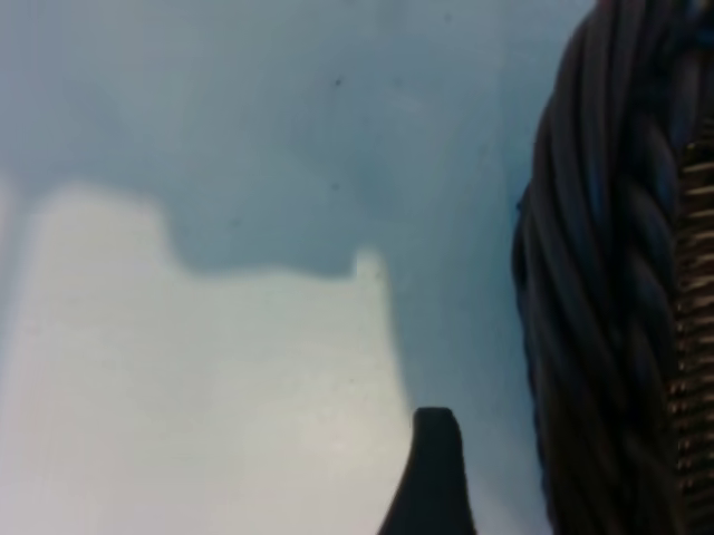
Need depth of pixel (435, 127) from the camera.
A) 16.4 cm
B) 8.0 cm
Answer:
A)
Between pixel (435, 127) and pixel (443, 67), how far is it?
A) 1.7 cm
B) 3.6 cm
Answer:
A)
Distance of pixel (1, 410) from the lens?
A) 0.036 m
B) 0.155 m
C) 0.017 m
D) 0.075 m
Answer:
B)
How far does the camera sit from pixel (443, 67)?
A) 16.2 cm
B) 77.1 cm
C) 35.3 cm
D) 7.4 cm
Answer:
A)
